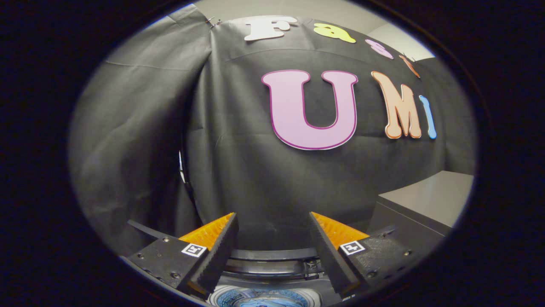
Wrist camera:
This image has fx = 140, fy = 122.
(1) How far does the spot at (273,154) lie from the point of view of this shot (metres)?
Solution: ~0.301 metres
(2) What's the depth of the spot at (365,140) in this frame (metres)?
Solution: ~0.297 metres
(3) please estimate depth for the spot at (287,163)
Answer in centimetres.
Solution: ~29.9 centimetres
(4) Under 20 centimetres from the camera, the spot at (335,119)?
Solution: no
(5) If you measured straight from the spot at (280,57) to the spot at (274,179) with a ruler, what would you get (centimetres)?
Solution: ~37.3 centimetres
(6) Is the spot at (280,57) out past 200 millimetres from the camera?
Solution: yes
